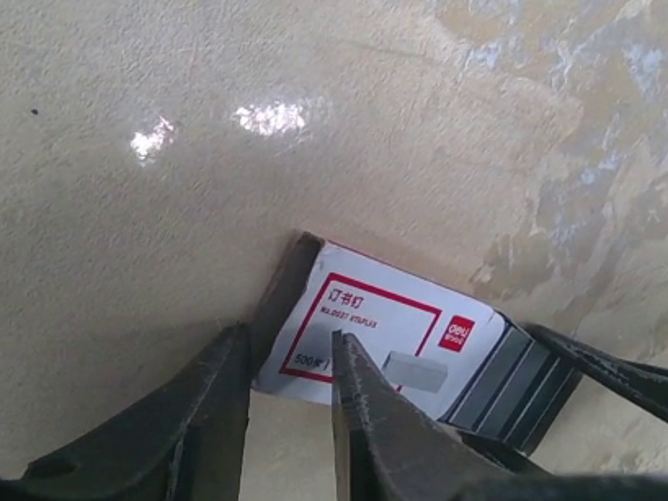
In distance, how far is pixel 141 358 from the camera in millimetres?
139

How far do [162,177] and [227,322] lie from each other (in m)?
0.040

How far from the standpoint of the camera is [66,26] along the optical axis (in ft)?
0.349

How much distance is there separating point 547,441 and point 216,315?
0.559ft

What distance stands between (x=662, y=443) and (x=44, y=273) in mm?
317

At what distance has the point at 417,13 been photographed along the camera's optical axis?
0.144 metres

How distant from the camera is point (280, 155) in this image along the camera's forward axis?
0.139 metres

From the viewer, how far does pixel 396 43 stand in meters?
0.144

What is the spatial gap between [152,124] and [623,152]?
15.7 cm

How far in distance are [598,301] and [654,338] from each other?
0.189 ft

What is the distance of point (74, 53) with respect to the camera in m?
0.109

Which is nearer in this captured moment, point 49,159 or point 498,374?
point 49,159

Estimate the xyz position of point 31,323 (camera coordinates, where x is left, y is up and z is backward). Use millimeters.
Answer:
(59, -14, -123)

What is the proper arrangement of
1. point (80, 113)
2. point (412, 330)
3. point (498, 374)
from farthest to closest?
point (498, 374)
point (412, 330)
point (80, 113)

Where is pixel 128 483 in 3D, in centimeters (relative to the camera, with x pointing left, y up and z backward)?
(2.0, -2.3, -6.3)

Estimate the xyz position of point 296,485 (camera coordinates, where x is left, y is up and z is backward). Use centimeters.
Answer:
(1.1, -6.7, -18.3)

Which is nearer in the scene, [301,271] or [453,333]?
[301,271]

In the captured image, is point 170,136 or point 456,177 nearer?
point 170,136

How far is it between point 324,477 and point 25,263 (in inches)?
4.36

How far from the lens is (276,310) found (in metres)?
0.153

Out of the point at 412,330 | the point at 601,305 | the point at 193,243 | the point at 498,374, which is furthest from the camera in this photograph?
the point at 601,305

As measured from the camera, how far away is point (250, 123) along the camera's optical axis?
13.2 centimetres

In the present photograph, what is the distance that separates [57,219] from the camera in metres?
0.118
